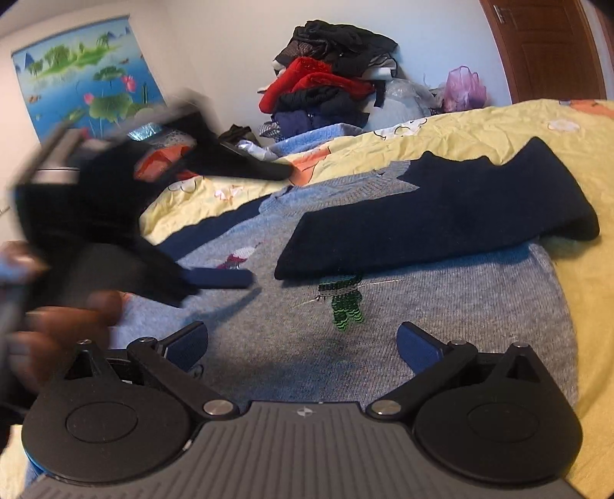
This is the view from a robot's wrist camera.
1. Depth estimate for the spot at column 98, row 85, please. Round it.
62 inches
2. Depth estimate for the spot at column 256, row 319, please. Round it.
8 inches
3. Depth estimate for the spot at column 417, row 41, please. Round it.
57 inches
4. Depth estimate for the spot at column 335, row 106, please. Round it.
54 inches
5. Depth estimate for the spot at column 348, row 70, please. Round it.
55 inches
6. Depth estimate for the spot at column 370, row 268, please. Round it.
8 inches
